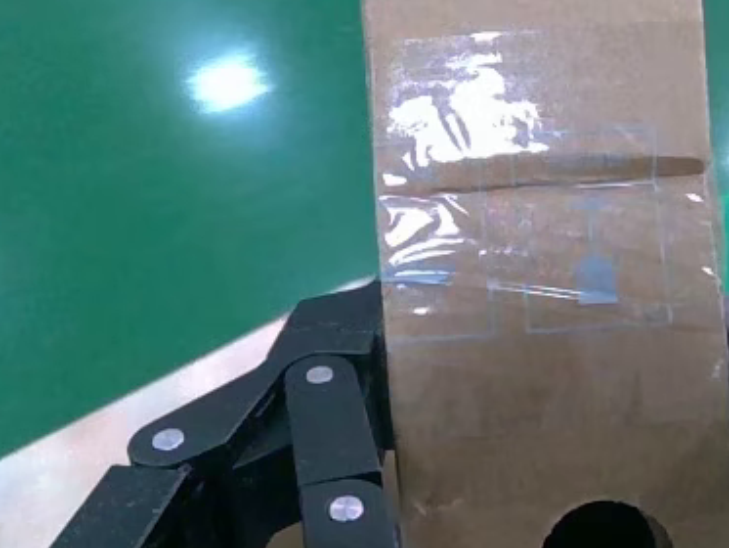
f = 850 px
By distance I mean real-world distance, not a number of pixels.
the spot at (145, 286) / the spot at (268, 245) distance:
97 millimeters
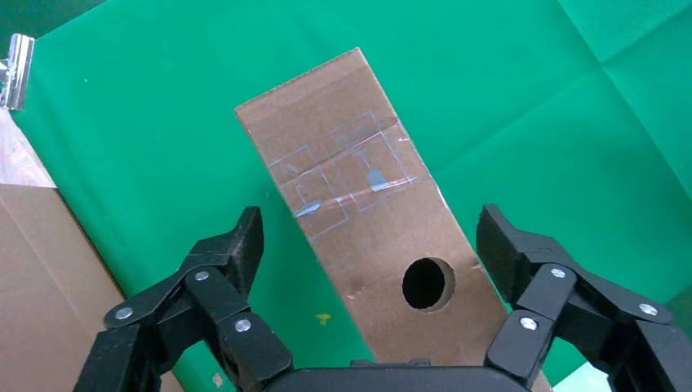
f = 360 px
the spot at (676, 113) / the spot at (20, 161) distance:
693 millimeters
